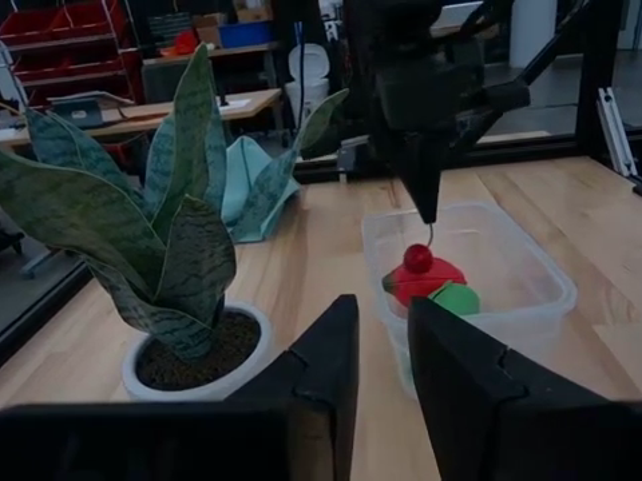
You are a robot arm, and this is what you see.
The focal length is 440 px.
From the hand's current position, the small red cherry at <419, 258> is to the right.
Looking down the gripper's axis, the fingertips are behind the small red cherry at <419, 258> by 25.8 cm.
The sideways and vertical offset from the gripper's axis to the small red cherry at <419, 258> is 5.3 cm right and 8.6 cm down.
